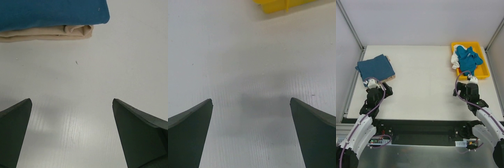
> Tell me whether the jaws would still fall short of the teal shirt seen at (29, 14) once pushed 20 cm along their axis. Return a boolean.
False
> Need the left-right offset of the teal shirt seen at (29, 14) wrt the fingertips. Round it.
Left by 6 cm
